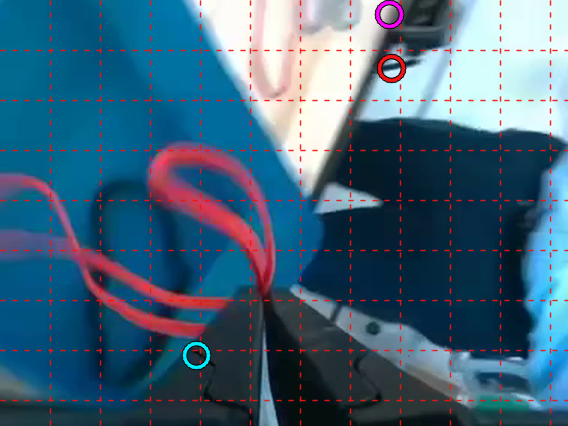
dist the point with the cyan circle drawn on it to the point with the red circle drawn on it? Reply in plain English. ~19.0 inches
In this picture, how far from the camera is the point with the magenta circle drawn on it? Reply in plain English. It's about 19.1 inches away.
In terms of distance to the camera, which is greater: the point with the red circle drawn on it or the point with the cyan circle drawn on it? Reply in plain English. That would be the point with the red circle drawn on it.
